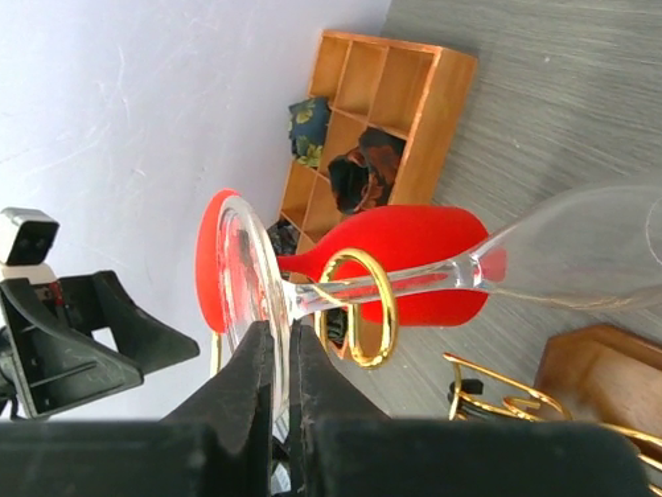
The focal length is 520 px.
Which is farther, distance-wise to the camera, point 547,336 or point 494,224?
point 494,224

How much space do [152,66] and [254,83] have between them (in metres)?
0.134

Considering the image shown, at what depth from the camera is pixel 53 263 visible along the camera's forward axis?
0.692m

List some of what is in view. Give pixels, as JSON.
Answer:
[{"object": "gold curl", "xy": [366, 308]}, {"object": "clear wine glass", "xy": [403, 283]}]

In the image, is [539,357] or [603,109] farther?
[539,357]

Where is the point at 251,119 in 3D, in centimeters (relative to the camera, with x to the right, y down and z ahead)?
(-11.0, -17.7, 71.6)

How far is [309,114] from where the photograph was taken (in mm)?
662

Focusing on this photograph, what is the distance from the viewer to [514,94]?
0.476m

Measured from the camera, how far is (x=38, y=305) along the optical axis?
0.356 m

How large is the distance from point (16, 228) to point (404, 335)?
39.6 centimetres

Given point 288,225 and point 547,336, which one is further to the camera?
point 288,225

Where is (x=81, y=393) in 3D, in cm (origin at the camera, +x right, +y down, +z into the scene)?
(-17.5, 10.1, 34.7)

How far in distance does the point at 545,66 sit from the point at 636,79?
0.083 metres

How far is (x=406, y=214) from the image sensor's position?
34.2 centimetres

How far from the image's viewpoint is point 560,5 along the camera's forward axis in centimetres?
44.1

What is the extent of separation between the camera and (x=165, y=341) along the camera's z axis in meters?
0.425

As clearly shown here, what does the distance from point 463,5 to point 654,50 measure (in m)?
0.217

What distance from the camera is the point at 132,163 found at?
2.216 feet
